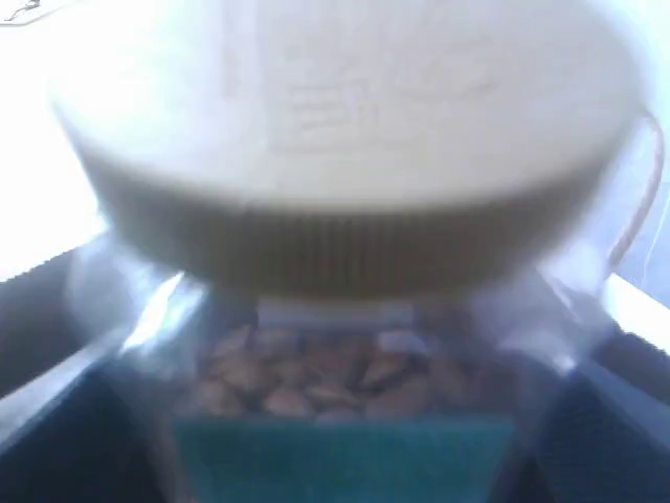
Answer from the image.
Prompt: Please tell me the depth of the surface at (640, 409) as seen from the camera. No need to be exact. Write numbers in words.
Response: Eight centimetres

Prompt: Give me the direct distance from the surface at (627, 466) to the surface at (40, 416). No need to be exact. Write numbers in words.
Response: Nine centimetres

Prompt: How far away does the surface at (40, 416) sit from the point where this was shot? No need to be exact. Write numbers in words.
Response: Eight centimetres

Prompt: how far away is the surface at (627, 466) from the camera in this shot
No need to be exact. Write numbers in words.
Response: Eight centimetres

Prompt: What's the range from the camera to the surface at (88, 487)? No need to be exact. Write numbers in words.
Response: Nine centimetres

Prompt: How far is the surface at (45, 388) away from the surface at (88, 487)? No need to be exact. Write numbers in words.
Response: Two centimetres

